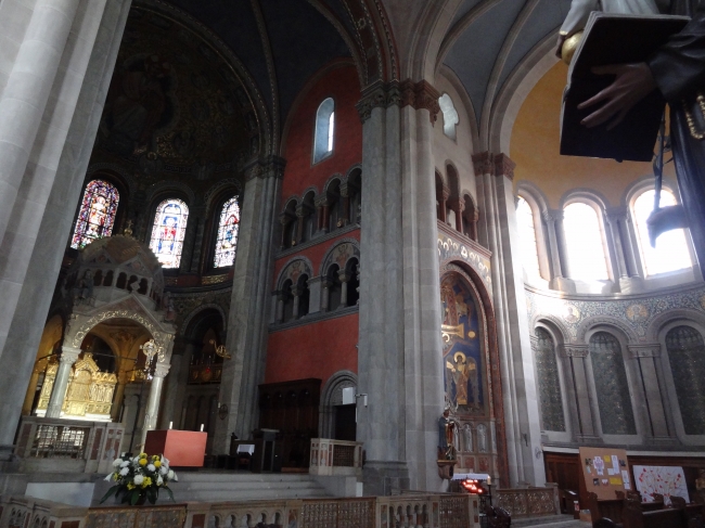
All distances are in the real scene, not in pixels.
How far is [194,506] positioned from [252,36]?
17625 millimetres

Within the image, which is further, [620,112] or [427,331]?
[427,331]

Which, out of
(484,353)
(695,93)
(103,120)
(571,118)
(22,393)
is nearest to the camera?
(695,93)

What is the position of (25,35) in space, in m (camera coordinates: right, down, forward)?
(-4.38, -3.06, 6.86)

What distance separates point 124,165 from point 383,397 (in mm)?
16472

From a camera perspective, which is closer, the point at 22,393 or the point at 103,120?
the point at 22,393

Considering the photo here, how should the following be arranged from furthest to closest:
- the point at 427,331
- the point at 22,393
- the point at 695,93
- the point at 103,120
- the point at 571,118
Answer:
the point at 103,120
the point at 427,331
the point at 22,393
the point at 571,118
the point at 695,93

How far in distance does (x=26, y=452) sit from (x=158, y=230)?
15289 millimetres

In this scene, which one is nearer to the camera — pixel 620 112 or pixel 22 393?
pixel 620 112

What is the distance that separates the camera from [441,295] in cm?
1514

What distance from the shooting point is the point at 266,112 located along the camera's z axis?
19922mm

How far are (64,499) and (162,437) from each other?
3.50 meters

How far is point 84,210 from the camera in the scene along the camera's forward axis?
2092 centimetres

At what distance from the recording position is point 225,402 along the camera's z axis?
1627 cm

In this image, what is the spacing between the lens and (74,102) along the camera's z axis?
23.9 feet

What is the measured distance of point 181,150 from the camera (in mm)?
22969

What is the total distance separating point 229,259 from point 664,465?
55.4ft

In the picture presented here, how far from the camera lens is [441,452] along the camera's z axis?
11523mm

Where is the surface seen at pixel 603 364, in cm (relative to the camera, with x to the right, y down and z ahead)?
(899, 361, 1833)

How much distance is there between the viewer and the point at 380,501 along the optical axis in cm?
691

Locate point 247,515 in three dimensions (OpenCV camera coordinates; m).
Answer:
(-1.24, 2.97, 6.04)

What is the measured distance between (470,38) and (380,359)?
1162cm

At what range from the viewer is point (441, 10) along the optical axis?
1514 cm
